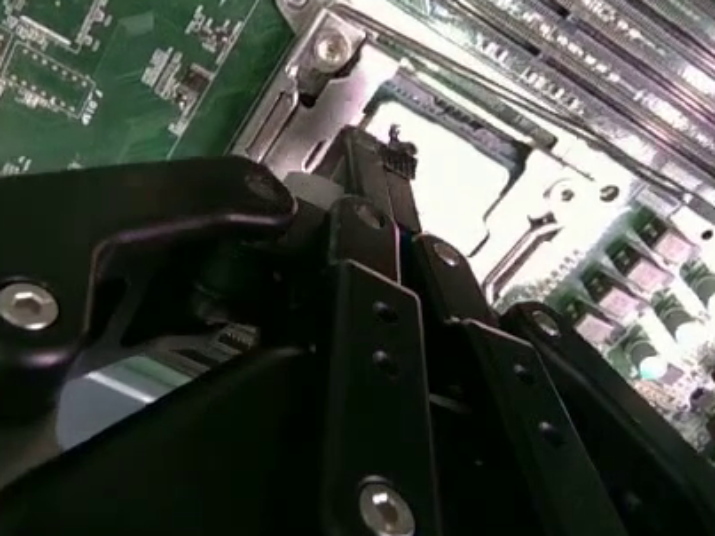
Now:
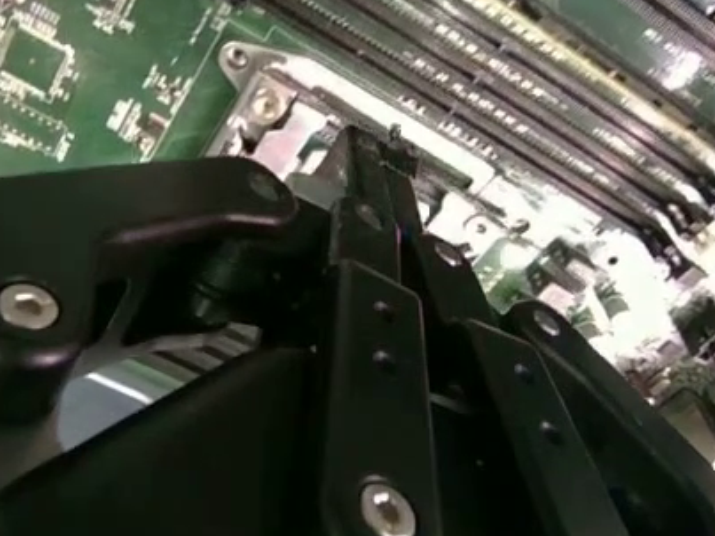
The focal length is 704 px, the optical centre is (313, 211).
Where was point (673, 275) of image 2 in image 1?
out of view
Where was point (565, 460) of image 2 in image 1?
on the gripper
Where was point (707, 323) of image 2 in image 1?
out of view
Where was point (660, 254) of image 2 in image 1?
out of view
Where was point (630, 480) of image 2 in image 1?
on the gripper
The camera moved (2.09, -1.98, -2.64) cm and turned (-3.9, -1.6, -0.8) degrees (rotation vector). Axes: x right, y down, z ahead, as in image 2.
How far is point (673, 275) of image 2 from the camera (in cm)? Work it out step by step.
Same point in image 1: out of view, so can't triangulate
Depth by eye ≈ 19.1 cm
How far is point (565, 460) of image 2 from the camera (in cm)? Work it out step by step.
Same point in image 1: it moves with the camera, so can't triangulate
Depth by eye ≈ 8.0 cm
